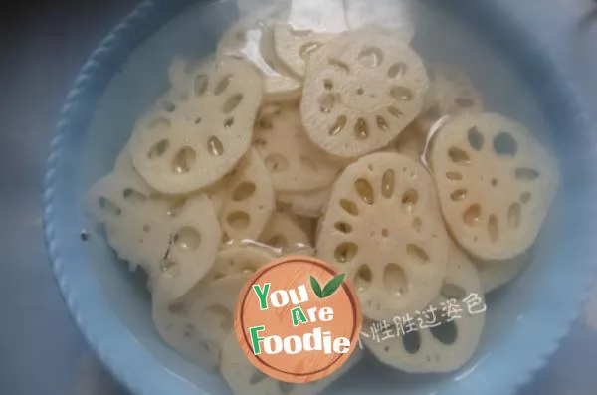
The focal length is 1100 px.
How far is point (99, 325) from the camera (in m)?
0.470
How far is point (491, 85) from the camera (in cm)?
51.2
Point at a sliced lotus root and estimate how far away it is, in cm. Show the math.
Location: (385, 235)
Endpoints: (371, 155), (401, 312)
Apparent size = √((401 - 371)² + (312 - 155)²) = 160 px
Physical size ≈ 6.7 cm
Depth = focal length × physical size / apparent size = 1100 × 6.7 / 160 = 46.1 cm
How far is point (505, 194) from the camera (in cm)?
47.3
